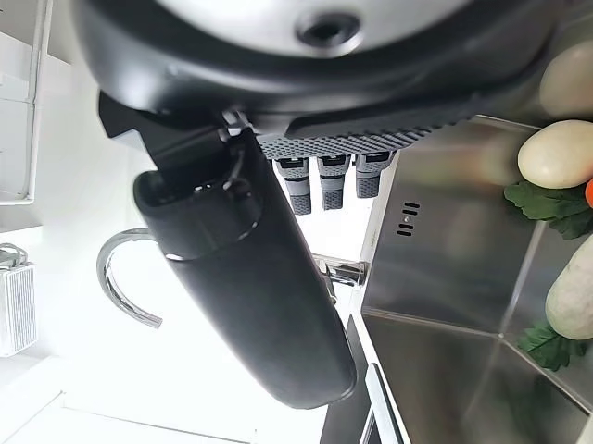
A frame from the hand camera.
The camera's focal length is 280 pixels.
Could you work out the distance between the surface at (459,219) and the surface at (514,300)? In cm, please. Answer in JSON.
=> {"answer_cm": 13.1}
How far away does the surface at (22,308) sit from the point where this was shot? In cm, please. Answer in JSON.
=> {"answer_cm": 135.3}
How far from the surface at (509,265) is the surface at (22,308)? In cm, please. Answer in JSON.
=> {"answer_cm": 192.1}
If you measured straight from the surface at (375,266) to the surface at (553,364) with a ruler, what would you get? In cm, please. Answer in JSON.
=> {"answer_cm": 20.3}
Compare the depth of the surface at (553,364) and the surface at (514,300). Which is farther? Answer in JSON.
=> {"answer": "surface at (514,300)"}
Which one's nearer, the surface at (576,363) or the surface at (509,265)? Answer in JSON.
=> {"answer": "surface at (576,363)"}
